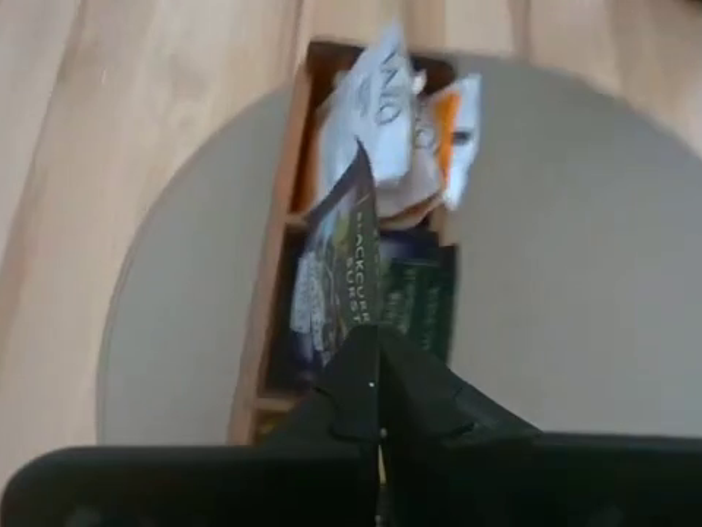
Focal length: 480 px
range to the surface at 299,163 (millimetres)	221
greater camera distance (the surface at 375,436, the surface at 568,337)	surface at 568,337
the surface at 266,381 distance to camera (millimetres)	188
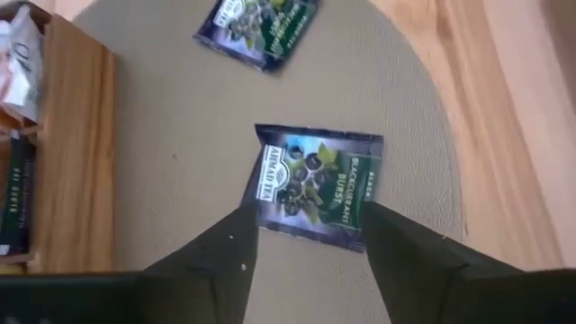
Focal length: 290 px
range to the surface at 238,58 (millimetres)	205
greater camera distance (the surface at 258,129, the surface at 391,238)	surface at 258,129
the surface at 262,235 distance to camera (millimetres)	180
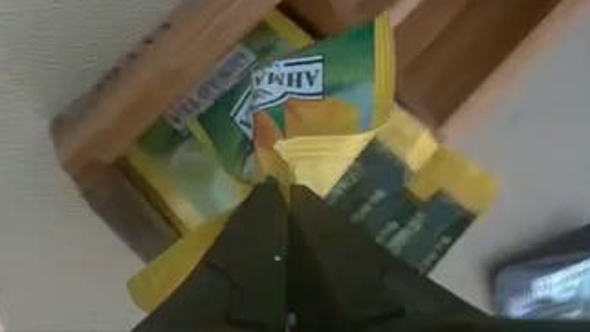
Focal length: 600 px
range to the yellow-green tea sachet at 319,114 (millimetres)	127
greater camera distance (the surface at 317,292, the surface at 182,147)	surface at 182,147
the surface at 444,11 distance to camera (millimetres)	225
